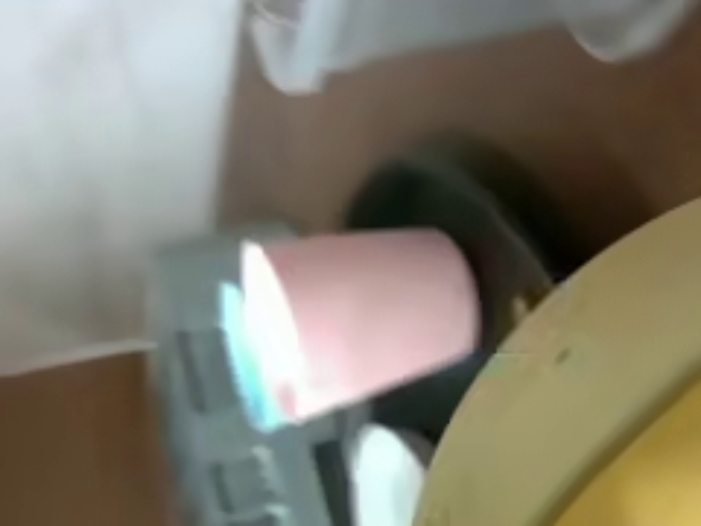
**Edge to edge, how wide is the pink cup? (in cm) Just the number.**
6.6

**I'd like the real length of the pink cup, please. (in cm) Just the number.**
9.7

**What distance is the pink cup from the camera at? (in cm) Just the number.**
37.5

